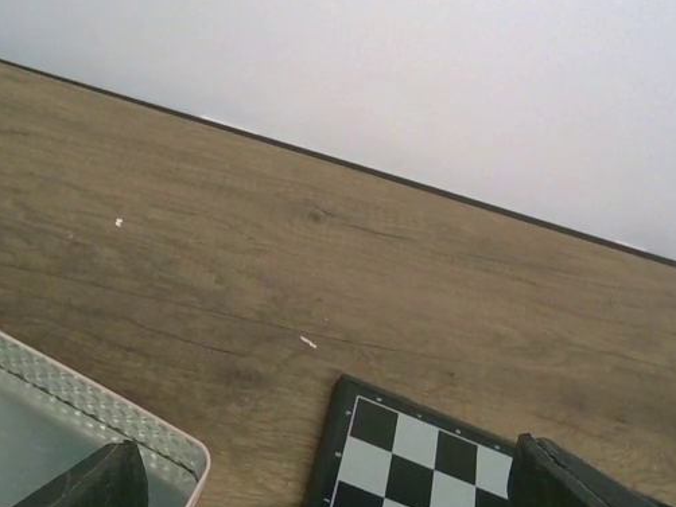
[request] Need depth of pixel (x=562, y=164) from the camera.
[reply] 0.612 meters
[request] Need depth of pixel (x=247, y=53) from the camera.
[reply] 0.526 meters
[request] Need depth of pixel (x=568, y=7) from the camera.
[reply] 0.491 meters
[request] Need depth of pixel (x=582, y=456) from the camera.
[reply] 0.423 meters
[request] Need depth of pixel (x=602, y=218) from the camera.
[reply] 0.668 meters
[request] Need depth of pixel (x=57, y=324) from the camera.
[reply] 0.349 meters
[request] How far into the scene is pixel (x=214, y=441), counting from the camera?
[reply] 0.332 meters
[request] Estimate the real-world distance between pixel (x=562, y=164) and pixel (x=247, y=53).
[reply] 0.369 meters
